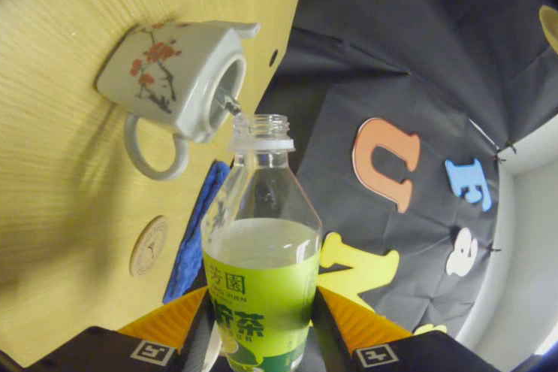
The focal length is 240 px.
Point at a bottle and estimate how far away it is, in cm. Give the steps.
Location: (260, 228)
Edge pixels: (202, 245), (319, 249)
Apparent size = sqrt((319 - 202)^2 + (249 - 245)^2) = 117 px
Real size ≈ 5.5 cm
Distance = focal length * real size / apparent size = 240 * 5.5 / 117 = 11.3 cm
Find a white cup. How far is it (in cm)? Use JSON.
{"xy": [173, 68], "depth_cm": 8.9}
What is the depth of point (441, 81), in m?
0.844
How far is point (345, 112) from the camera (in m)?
0.806
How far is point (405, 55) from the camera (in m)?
0.811
